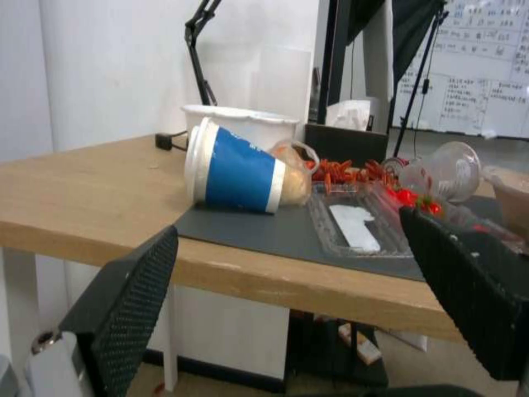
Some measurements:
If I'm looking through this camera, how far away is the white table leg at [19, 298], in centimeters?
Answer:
39.7 cm
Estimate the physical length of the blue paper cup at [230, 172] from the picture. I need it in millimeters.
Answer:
123 mm
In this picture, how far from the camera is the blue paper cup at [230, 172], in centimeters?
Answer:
33.0 cm
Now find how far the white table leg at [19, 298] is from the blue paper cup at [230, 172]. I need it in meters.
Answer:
0.357 m
